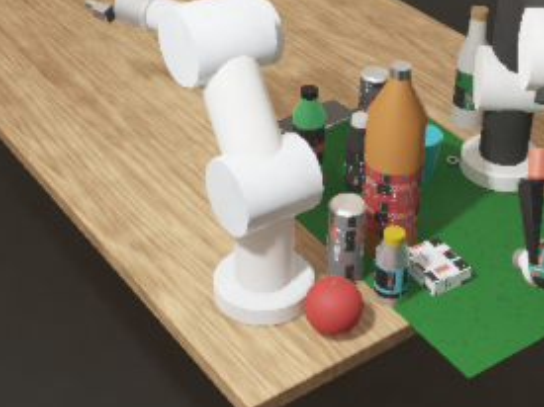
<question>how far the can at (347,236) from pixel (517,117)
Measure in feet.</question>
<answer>Best guess: 1.3 feet.</answer>
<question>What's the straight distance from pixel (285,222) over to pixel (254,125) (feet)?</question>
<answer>I get 0.5 feet.</answer>
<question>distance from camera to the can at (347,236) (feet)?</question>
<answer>Depth: 4.7 feet.</answer>
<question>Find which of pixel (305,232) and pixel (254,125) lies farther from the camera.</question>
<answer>Farther: pixel (305,232)</answer>
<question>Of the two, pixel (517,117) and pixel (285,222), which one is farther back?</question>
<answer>Pixel (517,117) is more distant.</answer>
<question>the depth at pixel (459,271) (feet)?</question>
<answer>Close to 4.9 feet.</answer>
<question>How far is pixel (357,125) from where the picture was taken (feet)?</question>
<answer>I'd estimate 5.3 feet.</answer>
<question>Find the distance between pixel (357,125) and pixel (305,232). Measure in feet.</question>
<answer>Roughly 0.6 feet.</answer>
